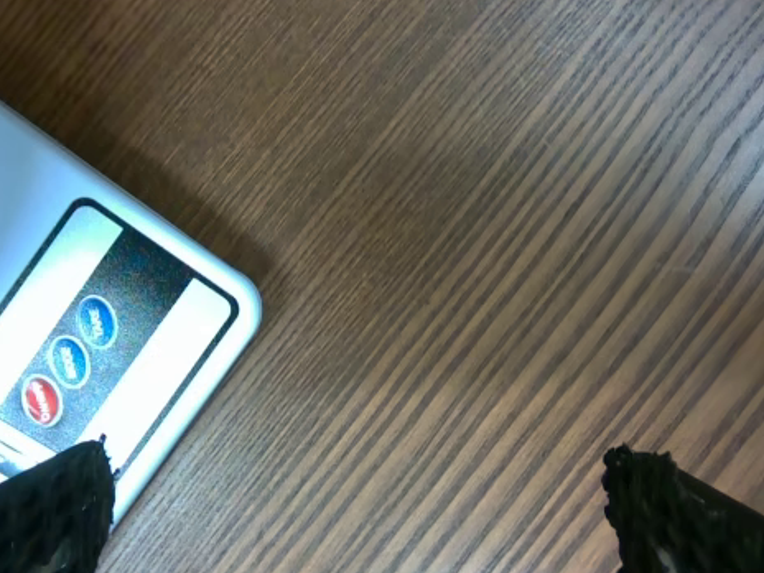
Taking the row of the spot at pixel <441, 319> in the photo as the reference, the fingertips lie below it.
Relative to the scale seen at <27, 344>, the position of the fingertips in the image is lower.
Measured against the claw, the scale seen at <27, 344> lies left.
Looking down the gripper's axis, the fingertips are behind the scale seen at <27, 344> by 2 in.
